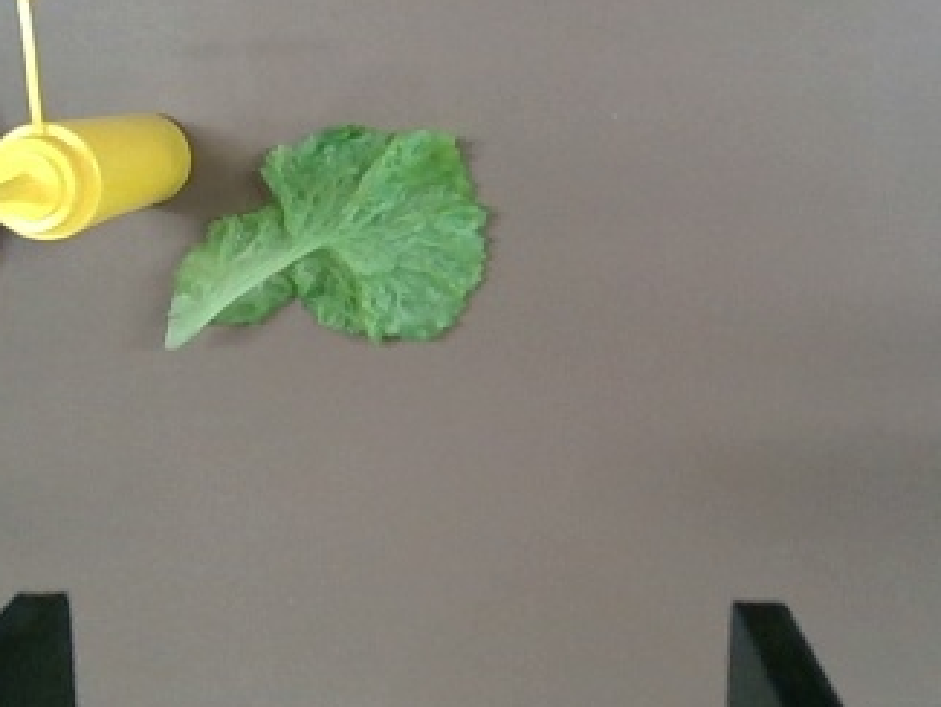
Moving a pointer leftward across the image, is the ruffled green lettuce leaf reached after the yellow squeeze bottle at [88, 172]?
Answer:
no
Would a small move of the gripper to the camera's right take it farther from the ruffled green lettuce leaf?
Answer:
yes
As the camera sees it, are both 'the gripper isn't right of the yellow squeeze bottle at [88, 172]' and 'the yellow squeeze bottle at [88, 172] isn't left of the gripper' true?
Answer:
no
